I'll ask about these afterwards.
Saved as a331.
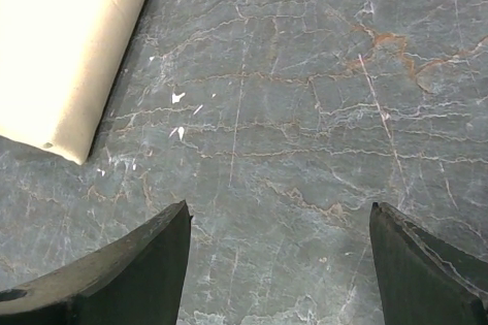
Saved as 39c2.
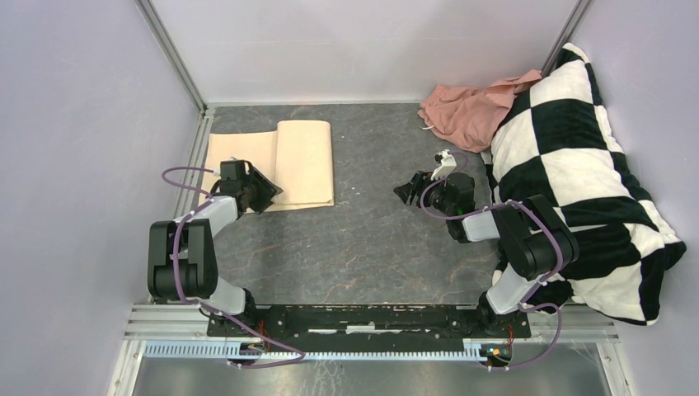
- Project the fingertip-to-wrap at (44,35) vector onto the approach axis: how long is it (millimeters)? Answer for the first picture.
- 190 mm.
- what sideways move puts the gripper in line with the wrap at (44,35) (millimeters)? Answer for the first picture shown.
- I'd say 171 mm to the left.
